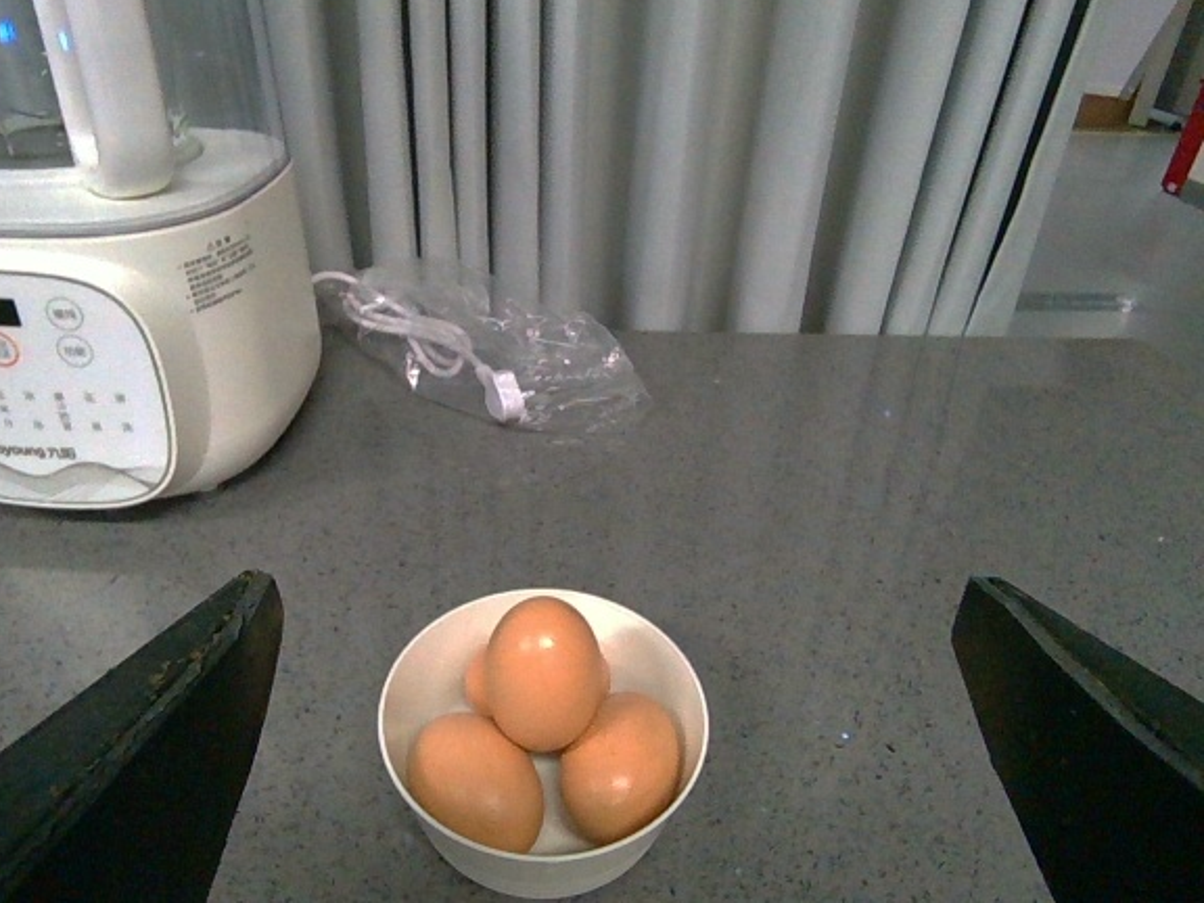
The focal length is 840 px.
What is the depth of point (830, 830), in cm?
31.1
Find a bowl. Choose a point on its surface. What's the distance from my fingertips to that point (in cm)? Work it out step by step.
Where the fingertips would meet: at (602, 598), depth ≈ 10.0 cm
Bowl: at (425, 688), depth ≈ 32.2 cm
Ahead = object depth - fingertip depth = 32.2 - 10.0 = 22.2 cm
Right of the fingertips ≈ -5.1 cm
Down from the fingertips ≈ 8.5 cm
Distance = √(ahead² + right² + down²) = √(22.2² + (-5.1)² + 8.5²) = 24.3 cm
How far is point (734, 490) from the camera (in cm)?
49.9
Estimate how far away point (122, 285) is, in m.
0.37
